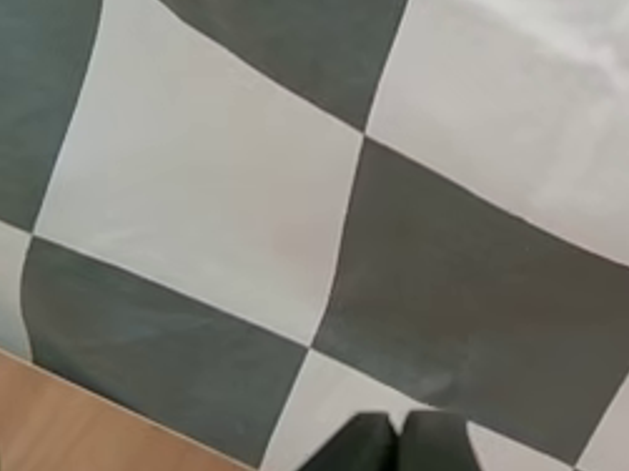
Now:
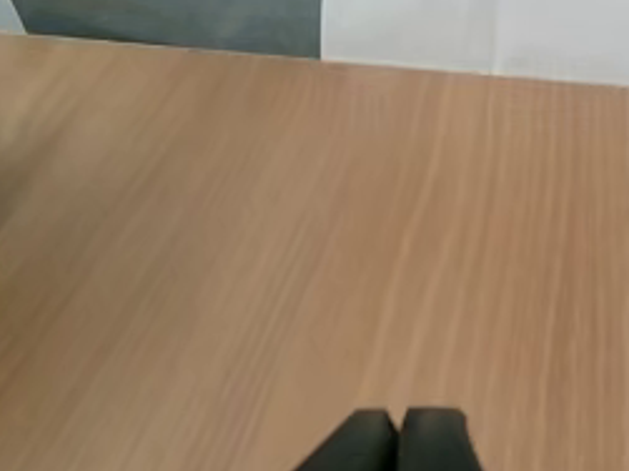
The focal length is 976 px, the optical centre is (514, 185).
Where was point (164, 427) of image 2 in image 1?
out of view
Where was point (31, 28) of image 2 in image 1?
[36, 360]
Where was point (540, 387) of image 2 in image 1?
out of view
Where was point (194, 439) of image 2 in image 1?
out of view
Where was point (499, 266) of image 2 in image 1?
out of view
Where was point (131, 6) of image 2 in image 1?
[121, 374]
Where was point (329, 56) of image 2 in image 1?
out of view
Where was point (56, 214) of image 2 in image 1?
out of view
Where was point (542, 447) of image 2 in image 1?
out of view
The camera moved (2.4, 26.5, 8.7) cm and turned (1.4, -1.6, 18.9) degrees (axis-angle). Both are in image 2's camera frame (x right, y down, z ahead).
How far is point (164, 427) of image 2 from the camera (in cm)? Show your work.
Match in image 1: out of view, so can't triangulate
Estimated depth: about 27.4 cm
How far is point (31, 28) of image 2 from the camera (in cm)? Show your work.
Match in image 1: (36, 360)
Lens distortion: small
With the camera's turn undone = (36, 360) rotated by (-1.4, 1.6, -18.9) degrees = (151, 523)
Disparity in y = 523 - 28 = 495 px
Pixels from centre = 523 - 185 = 338 px
Depth = (focal length * move down - pixels from centre * move ahead) / disparity = (976 * 26.5 - 338 * 8.7) / 495 = (25864 - 2940.6) / 495 = 22923.4 / 495 = 46.3 cm
